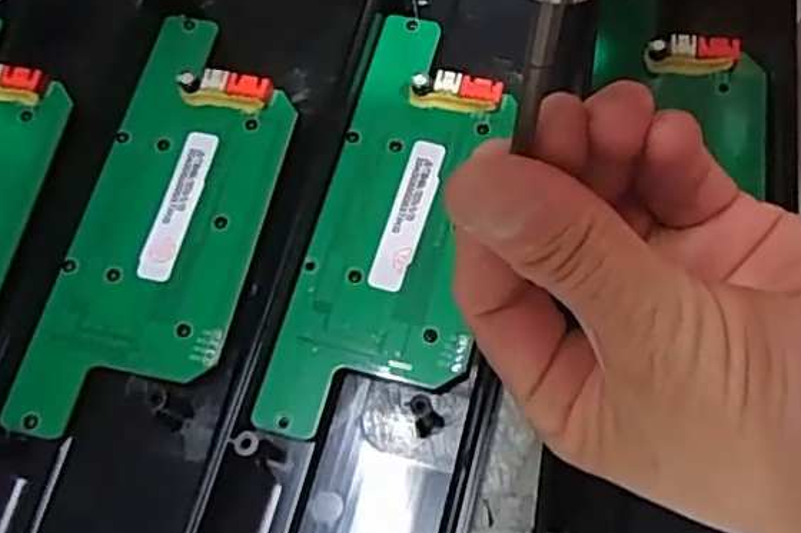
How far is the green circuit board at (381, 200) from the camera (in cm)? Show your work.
Opposite edges: (437, 22), (298, 439)
Actual span ~ 13.2 cm
Span in pixels = sqrt((437 - 298)**2 + (439 - 22)**2) = 440 px
Focal length ~ 790 px
Depth = focal length * actual span / span in pixels = 790 * 13.2 / 440 = 23.7 cm
